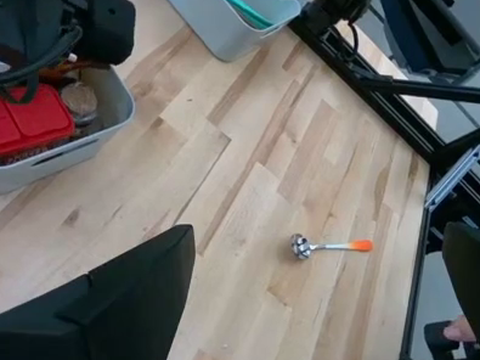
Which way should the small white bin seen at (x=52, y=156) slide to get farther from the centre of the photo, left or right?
Left
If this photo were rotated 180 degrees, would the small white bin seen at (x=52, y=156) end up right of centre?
Yes
